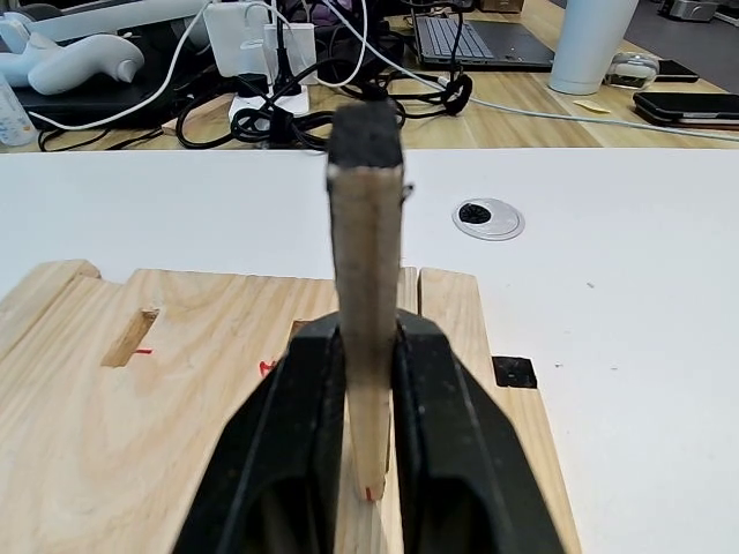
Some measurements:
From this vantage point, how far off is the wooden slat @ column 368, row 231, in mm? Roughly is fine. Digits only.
61
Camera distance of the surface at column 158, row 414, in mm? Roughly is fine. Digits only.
155
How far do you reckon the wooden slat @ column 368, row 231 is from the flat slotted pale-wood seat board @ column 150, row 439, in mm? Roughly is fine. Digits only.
145
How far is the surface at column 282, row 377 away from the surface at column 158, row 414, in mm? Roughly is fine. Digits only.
118
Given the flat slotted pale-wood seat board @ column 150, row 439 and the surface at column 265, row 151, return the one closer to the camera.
flat slotted pale-wood seat board @ column 150, row 439
